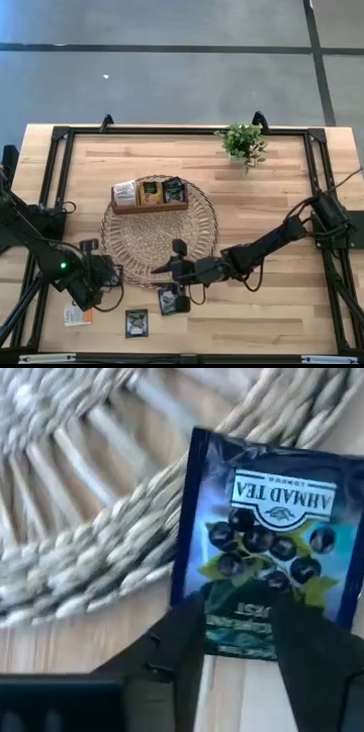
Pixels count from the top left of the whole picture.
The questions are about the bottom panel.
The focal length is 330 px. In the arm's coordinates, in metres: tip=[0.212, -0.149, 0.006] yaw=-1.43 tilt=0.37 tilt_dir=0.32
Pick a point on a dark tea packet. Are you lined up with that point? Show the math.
Dark tea packet: pixel (277, 541)
Going straight down, the gripper lands at: (243, 610)
Offset right in the image ≈ 0.010 m
Offset up in the image ≈ 0.023 m
Image right, in the arm's axes = (cos(yaw), sin(yaw)) = (cos(-1.43), sin(-1.43)) = (0.140, -0.990)
Image up, in the arm's axes = (-sin(yaw), cos(yaw)) = (0.990, 0.140)
Move = offset right × image right + offset up × image up = 0.010 × (0.140, -0.990) + 0.023 × (0.990, 0.140) = (0.024, -0.007) m
Target = tip + move = (0.212, -0.149) + (0.024, -0.007) = (0.236, -0.156) m
Distance to move = √(0.024² + (-0.007)²) = 0.025 m
Lined up (within 0.02 m)? 0.025 ≥ 0.02, so no
